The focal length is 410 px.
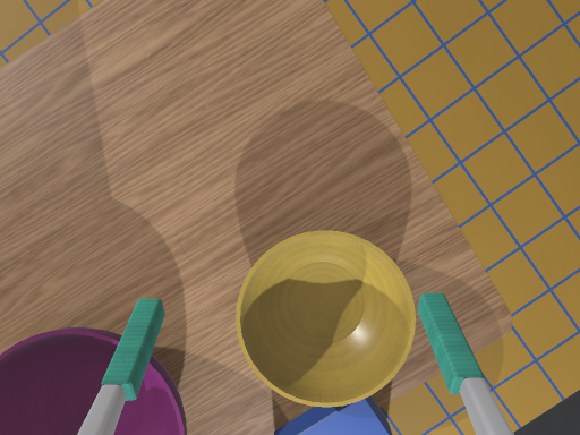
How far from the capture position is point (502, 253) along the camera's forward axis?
12.18 inches

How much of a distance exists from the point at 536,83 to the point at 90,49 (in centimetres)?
34.0

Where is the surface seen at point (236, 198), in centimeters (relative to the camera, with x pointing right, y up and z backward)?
(-4.2, 1.5, -31.5)

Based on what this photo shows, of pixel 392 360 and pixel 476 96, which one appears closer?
pixel 392 360

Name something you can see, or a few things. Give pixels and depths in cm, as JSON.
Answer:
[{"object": "bowl", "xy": [325, 318], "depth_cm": 31.3}]

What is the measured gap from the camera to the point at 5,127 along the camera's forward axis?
32.0cm

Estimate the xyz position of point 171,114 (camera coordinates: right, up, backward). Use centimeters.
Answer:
(-9.2, 7.9, -31.4)

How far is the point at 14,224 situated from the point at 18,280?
0.147ft

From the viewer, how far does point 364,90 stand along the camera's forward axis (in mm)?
307

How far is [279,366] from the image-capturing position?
29.3cm

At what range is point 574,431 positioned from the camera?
97.3 centimetres

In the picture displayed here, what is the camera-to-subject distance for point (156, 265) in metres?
0.321

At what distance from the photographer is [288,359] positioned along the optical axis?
0.987ft

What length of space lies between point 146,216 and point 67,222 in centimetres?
6.4

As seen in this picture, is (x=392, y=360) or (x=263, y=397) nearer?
(x=392, y=360)

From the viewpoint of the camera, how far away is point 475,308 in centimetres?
31.2

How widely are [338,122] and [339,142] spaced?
0.015 m
